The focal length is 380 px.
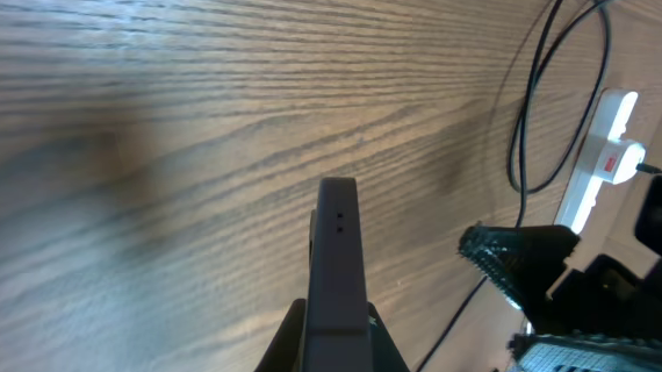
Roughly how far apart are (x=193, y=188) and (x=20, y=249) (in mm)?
65

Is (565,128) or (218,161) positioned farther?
(565,128)

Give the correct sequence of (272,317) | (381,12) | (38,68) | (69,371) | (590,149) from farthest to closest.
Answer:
(590,149) → (272,317) → (381,12) → (69,371) → (38,68)

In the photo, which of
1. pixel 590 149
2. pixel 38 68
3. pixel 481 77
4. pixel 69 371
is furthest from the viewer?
pixel 590 149

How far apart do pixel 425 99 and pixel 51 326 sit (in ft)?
0.760

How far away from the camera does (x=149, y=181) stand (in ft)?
0.521

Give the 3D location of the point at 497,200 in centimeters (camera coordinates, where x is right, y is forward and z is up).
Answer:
(17.1, 38.1, -1.5)

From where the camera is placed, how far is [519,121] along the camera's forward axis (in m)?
0.339

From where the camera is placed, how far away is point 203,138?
0.545 ft

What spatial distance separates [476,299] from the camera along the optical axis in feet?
1.488

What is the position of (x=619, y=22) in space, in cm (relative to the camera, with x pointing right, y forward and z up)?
(32.0, 40.6, 18.1)

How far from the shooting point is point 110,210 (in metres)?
0.154

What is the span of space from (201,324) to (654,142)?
0.920 metres

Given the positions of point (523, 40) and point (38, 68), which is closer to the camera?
point (38, 68)

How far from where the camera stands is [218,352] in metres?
0.221

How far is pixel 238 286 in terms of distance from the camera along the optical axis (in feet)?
0.693

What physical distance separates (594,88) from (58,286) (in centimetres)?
53.1

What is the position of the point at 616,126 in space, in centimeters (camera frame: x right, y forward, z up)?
(35.7, 45.9, 7.5)

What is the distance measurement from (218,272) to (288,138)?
7.9cm

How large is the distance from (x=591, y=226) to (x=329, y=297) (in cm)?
79.3

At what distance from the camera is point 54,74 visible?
126 millimetres

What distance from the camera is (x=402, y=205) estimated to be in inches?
10.95
